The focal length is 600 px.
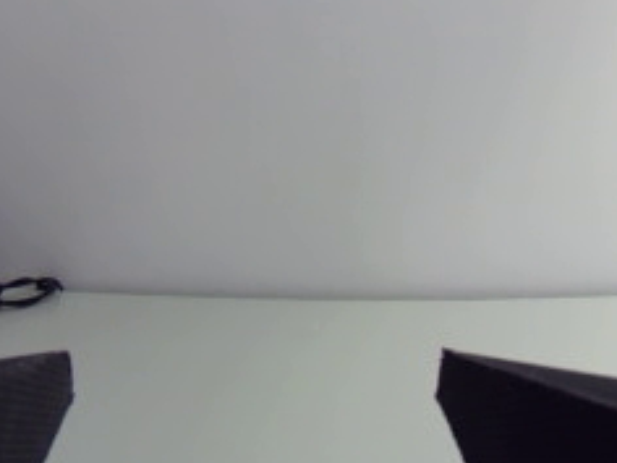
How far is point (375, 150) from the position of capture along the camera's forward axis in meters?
0.781

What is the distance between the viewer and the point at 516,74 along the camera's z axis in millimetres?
746

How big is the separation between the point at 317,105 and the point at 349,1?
145 mm

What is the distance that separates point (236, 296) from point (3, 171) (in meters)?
0.401

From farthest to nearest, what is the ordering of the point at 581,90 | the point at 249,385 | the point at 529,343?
the point at 581,90
the point at 529,343
the point at 249,385

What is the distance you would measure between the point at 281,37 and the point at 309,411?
472mm

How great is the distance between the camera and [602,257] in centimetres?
80.5

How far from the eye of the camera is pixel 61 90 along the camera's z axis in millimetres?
774

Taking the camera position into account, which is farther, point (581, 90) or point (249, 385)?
point (581, 90)

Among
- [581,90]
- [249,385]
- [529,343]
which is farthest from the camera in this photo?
[581,90]

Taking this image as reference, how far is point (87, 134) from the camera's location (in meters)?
0.790

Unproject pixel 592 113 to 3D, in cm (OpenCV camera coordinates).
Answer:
(40.0, -15.9, 75.4)

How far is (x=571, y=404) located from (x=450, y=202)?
29.12 inches

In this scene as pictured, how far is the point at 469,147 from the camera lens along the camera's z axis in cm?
77.4

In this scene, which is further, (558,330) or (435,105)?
(435,105)

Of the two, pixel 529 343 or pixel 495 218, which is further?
pixel 495 218

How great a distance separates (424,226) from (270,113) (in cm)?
25.8

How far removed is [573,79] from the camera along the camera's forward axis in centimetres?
74.3

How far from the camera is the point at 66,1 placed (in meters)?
0.741

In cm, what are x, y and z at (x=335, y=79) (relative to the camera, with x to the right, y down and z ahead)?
(3.8, -19.7, 75.8)

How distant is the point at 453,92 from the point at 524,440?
72.2cm

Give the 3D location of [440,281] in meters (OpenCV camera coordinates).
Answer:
(0.186, 0.070, 0.822)

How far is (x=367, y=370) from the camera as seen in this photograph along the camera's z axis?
613mm
